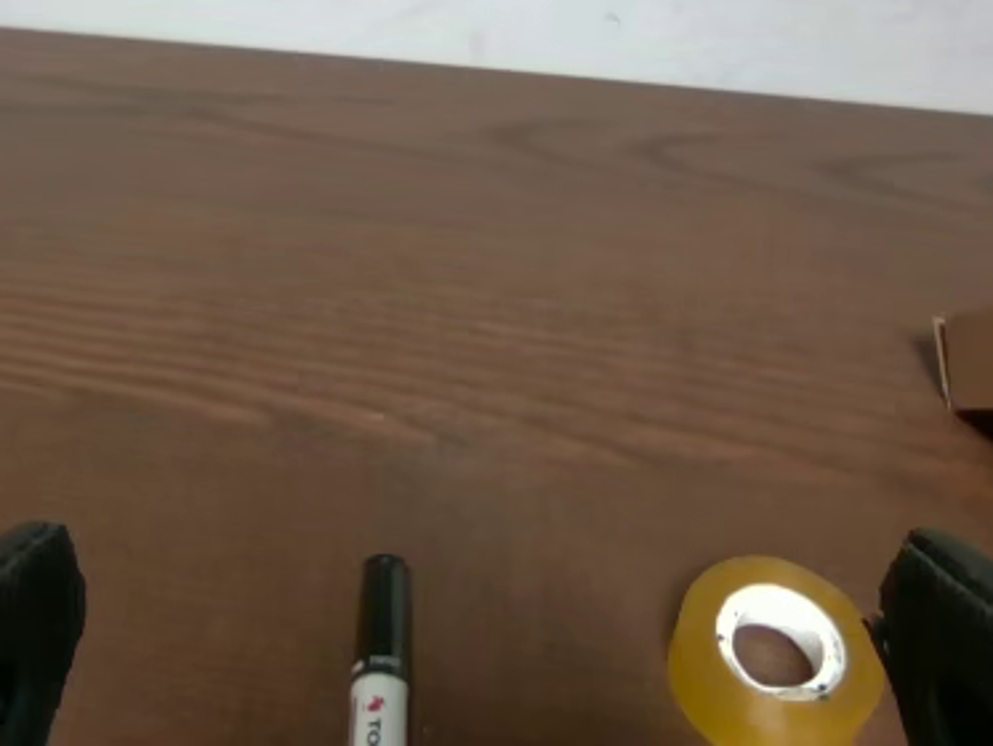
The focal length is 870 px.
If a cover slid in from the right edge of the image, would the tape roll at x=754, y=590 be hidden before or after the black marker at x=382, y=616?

Before.

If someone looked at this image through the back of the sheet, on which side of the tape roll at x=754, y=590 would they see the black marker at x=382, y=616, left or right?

Right.

